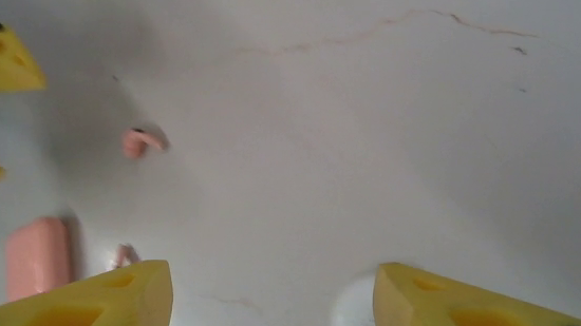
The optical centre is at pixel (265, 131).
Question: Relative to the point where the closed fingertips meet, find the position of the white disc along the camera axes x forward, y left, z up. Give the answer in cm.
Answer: 10.3, -4.0, -5.7

